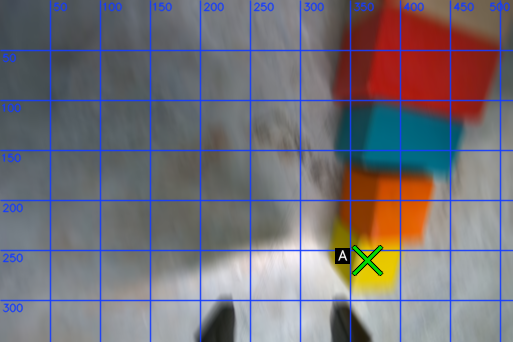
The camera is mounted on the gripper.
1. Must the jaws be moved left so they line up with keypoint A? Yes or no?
no
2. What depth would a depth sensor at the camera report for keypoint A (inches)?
approx. 4.3 in
